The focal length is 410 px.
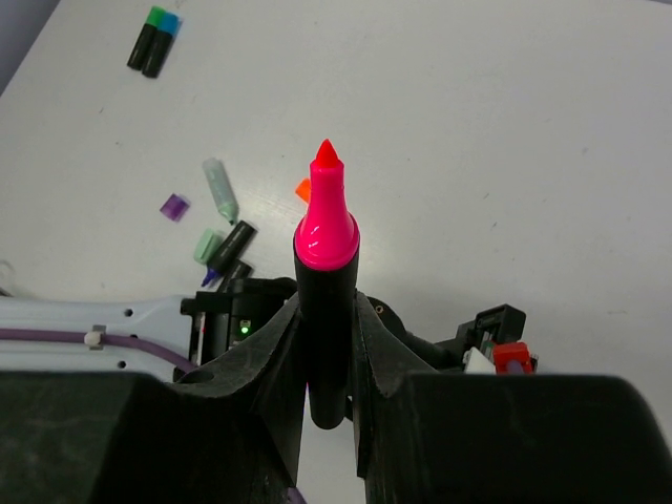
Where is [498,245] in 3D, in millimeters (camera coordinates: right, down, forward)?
(173, -5, 461)

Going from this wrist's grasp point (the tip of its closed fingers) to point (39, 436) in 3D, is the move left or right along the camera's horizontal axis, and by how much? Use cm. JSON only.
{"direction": "left", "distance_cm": 1.8}

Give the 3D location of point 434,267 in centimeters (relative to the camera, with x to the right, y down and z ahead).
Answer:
(10.3, 2.0, 47.3)

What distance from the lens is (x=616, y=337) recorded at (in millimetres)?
415

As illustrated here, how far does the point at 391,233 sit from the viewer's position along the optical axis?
494 millimetres

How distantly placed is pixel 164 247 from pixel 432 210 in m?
0.361

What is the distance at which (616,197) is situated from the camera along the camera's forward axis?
443 millimetres

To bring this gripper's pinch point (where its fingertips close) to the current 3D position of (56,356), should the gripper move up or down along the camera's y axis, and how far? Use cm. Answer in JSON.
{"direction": "down", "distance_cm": 5.0}

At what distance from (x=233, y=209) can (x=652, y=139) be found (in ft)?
1.637

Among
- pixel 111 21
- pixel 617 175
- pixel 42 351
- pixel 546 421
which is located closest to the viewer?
pixel 546 421

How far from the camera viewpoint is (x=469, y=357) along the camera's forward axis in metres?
0.252

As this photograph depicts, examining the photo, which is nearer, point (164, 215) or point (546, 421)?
point (546, 421)

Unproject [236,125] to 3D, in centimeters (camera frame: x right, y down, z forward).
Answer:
(-15.1, -17.5, 57.9)

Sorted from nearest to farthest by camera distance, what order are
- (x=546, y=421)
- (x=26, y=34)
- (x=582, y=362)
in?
(x=546, y=421) → (x=582, y=362) → (x=26, y=34)

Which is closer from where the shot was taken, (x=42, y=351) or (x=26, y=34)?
(x=42, y=351)

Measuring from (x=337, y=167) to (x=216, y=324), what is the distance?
219 millimetres

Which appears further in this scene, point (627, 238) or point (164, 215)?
point (164, 215)

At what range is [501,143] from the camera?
0.486 m

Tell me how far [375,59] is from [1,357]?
0.507 meters

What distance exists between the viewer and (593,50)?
1.589 ft

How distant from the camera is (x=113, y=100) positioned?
25.40 inches

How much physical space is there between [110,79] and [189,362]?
58.5 cm

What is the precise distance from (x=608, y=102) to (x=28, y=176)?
83.1 cm

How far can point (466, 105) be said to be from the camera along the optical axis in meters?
0.506

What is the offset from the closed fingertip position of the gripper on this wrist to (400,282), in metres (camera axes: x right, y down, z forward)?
(0.071, 0.020, 0.329)

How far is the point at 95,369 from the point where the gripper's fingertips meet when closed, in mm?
205

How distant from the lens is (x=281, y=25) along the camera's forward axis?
1.966 feet
